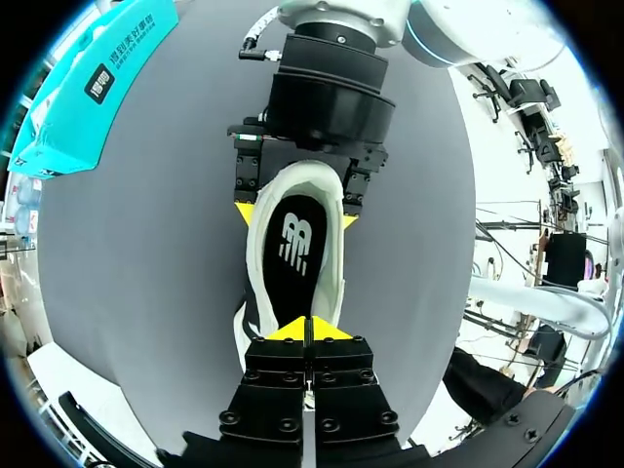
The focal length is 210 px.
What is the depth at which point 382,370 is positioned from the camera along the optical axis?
0.275 m

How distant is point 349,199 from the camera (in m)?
0.190

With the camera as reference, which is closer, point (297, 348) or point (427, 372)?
point (297, 348)

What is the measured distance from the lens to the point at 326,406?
0.052 m

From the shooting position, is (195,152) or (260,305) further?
(195,152)

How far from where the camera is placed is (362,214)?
26.1 cm

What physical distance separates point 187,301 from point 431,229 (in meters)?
0.365

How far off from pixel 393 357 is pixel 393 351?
1.3 centimetres

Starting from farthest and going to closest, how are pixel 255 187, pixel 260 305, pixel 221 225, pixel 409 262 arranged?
pixel 409 262
pixel 221 225
pixel 255 187
pixel 260 305

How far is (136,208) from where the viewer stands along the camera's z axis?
0.203m

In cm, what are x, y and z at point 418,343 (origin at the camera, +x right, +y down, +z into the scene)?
(18.8, 18.1, 28.7)

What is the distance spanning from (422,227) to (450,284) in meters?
0.126

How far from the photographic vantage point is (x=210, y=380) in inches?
8.86

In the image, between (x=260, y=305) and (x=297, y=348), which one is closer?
(x=297, y=348)

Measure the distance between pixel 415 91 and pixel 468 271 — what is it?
363mm

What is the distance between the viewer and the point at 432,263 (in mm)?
286

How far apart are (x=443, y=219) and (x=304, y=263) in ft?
0.812

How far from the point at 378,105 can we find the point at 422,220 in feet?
0.821

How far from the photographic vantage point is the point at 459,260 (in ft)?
0.985

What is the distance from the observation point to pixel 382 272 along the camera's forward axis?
0.268m

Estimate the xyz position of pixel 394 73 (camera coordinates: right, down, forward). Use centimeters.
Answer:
(16.1, -31.6, 27.3)

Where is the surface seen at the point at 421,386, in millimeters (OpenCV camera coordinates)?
(231, 305, 298)

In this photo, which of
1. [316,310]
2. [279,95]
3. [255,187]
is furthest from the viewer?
[316,310]
